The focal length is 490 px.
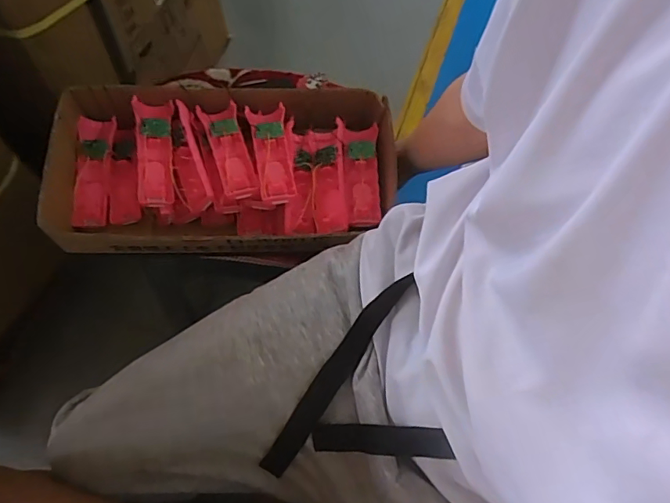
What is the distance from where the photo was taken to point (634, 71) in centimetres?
19.7

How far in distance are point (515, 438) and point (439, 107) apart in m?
0.341

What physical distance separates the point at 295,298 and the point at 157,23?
793 mm

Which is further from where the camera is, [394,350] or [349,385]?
[349,385]

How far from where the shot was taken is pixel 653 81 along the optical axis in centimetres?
18.7

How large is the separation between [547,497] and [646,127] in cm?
22.8

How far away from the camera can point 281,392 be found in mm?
460

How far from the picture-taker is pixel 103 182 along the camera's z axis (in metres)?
0.686

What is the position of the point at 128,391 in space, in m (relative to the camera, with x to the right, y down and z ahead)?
(-0.210, 0.142, 0.498)

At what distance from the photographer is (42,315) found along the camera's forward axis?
102.8 centimetres

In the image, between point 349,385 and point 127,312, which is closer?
point 349,385

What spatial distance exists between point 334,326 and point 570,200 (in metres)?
0.265

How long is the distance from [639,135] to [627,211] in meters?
0.030

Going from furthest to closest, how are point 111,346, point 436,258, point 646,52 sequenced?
1. point 111,346
2. point 436,258
3. point 646,52

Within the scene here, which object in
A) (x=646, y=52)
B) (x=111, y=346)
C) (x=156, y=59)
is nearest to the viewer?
(x=646, y=52)

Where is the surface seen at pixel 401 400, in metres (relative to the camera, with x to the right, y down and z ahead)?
(0.054, 0.121, 0.401)

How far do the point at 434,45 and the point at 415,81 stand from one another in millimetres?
190

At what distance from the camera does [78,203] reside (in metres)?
0.674

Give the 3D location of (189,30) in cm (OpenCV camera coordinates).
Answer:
(-33.2, -50.3, 112.3)

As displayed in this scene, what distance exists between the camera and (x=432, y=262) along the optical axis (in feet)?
1.258

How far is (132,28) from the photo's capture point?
93.1cm

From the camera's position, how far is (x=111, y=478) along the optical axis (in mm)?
493

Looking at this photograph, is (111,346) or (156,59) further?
(111,346)
